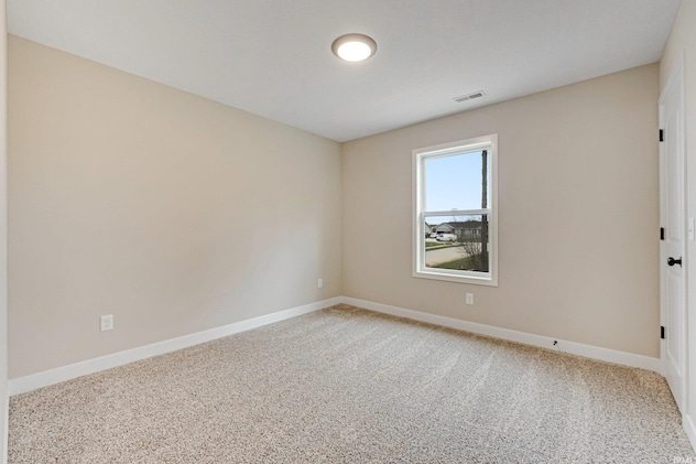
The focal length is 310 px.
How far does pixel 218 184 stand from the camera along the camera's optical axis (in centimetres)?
328

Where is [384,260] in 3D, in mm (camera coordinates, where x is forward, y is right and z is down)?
(4250, 507, 395)

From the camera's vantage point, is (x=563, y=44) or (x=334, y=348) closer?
(x=563, y=44)

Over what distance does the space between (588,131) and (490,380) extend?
230 cm

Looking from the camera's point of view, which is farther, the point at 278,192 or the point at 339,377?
the point at 278,192

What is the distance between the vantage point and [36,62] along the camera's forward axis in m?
2.22

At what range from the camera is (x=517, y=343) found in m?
3.09

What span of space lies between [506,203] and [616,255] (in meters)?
1.00

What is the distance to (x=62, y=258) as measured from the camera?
7.66 ft

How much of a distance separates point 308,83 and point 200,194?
1529 mm

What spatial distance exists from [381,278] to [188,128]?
290 cm

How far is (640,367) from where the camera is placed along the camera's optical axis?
2.51 meters

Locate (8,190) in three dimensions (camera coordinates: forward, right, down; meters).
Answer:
(2.09, -2.29, -0.28)

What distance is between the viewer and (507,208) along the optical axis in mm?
3209

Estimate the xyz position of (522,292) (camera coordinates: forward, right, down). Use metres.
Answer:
(3.11, 1.76, 0.61)

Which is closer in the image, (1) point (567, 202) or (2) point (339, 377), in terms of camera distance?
(2) point (339, 377)

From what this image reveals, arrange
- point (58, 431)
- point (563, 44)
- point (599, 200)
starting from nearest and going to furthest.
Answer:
point (58, 431) → point (563, 44) → point (599, 200)

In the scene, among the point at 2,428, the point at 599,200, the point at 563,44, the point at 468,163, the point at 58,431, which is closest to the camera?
the point at 2,428

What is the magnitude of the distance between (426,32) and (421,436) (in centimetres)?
254

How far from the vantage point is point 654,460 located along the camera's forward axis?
154cm

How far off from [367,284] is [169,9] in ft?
11.8

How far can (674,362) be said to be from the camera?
2.08 meters

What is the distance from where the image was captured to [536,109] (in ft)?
9.84
